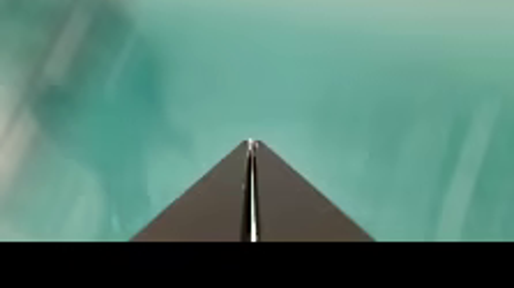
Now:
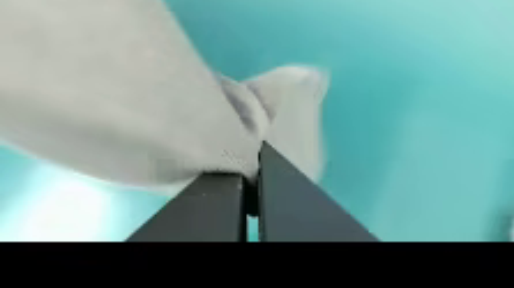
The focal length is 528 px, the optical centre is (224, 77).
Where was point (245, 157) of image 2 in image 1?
moved
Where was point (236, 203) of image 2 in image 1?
on the gripper
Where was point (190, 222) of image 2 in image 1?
on the gripper
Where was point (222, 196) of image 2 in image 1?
on the gripper
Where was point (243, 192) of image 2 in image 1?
on the gripper
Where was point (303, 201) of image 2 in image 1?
on the gripper
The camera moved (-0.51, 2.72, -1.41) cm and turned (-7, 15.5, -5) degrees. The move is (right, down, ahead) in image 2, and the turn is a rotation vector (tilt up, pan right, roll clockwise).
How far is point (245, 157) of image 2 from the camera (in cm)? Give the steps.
In image 1: it moved, so can't triangulate
Estimated depth ≈ 14.4 cm
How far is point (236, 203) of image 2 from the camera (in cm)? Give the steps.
In image 1: it moves with the camera, so can't triangulate
Estimated depth ≈ 12.1 cm
